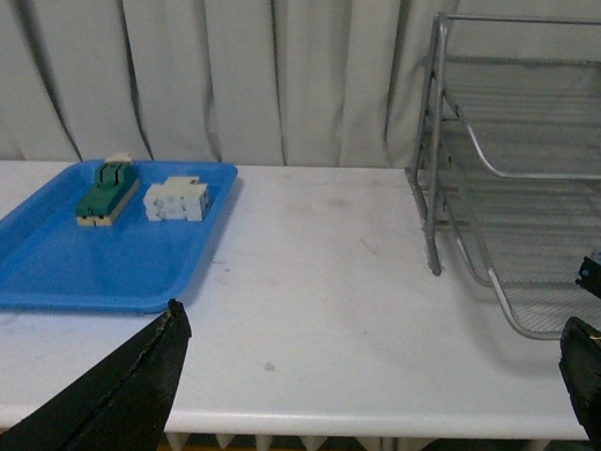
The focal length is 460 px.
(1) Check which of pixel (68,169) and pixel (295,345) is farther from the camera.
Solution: Probably pixel (68,169).
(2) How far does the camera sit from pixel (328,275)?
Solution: It's 52 cm away.
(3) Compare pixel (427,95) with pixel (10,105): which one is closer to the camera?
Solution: Pixel (427,95) sits closer.
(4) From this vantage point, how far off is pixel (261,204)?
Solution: 67 cm or so.
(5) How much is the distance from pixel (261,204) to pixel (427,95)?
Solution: About 27 cm, straight-line.
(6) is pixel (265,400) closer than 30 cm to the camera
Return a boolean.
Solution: False
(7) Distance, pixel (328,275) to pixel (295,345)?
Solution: 11 cm
